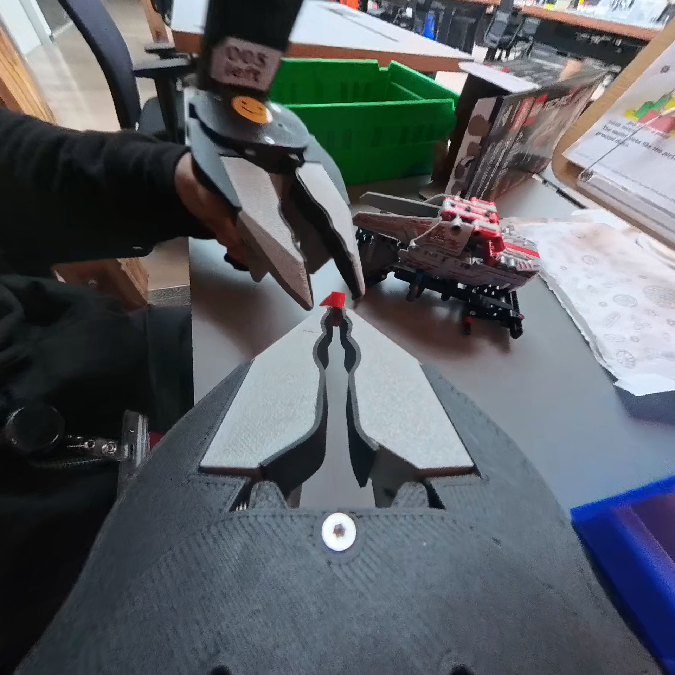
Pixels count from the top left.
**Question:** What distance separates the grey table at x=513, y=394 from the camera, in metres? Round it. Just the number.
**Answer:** 0.24

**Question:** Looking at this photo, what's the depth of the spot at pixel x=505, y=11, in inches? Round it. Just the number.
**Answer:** 140

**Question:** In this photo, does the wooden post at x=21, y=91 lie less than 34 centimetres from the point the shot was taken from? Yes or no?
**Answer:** No

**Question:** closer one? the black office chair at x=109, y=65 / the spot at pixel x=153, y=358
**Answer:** spot at pixel x=153, y=358

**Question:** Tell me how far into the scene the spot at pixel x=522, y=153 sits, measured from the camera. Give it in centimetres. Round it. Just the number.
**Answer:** 40

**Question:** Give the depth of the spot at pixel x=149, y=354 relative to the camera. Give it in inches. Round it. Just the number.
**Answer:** 13

